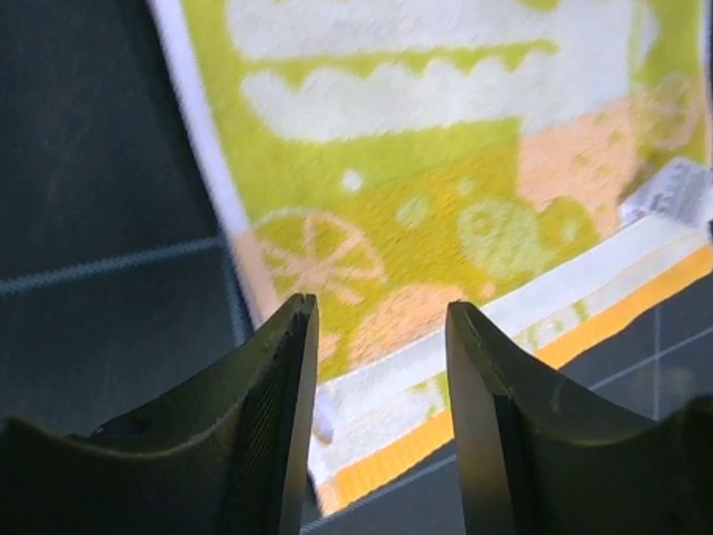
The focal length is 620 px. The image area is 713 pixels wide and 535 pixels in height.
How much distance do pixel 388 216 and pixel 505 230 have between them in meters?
0.054

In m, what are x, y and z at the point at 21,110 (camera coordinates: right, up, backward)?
(-0.084, 0.040, -0.157)

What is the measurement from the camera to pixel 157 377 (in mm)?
186

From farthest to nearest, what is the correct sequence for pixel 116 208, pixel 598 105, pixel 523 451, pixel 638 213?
pixel 638 213
pixel 598 105
pixel 116 208
pixel 523 451

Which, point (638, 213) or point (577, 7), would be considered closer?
point (577, 7)

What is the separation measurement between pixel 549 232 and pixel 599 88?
0.209 feet

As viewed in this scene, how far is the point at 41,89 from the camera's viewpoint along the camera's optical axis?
158mm

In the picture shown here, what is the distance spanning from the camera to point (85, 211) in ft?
0.552

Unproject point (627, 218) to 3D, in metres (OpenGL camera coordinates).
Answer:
(0.122, 0.022, -0.268)

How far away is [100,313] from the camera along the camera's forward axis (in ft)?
0.575

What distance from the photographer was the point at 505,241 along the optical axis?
23.5 centimetres

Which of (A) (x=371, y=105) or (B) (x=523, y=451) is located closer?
(B) (x=523, y=451)

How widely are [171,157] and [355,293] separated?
7.2 centimetres

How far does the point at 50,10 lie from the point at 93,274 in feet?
0.226

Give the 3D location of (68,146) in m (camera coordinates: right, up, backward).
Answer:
(-0.075, 0.032, -0.163)

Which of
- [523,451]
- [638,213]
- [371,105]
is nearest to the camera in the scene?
[523,451]

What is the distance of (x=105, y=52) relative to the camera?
0.536 ft

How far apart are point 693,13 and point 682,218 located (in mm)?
95

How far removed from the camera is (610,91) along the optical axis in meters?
0.248

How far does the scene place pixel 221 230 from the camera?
0.614ft

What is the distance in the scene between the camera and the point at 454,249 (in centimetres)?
22.4

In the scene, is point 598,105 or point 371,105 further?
point 598,105

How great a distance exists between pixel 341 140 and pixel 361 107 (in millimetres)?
12
